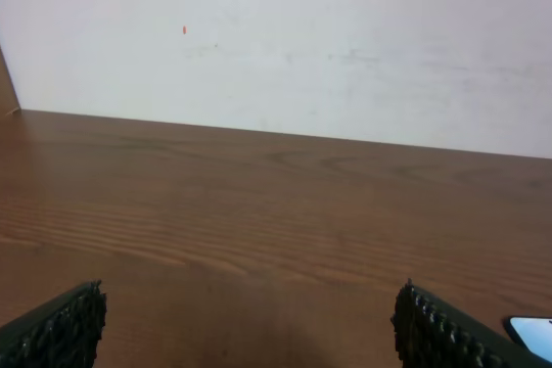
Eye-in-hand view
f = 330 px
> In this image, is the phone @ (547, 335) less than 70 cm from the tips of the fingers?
Yes
